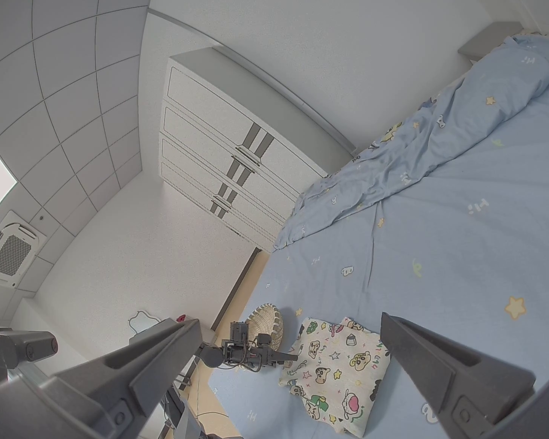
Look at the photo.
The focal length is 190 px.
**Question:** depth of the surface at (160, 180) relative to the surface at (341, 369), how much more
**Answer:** Just about 11.1 ft.

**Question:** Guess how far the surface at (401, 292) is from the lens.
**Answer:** The depth is 1.2 ft.

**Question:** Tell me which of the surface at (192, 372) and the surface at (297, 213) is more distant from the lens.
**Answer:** The surface at (192, 372), it's more distant.

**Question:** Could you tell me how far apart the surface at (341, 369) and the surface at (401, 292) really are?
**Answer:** Approximately 0.7 ft.

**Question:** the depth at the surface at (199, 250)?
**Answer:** About 11.8 ft from the camera.

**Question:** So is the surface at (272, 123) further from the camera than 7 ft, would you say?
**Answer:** no

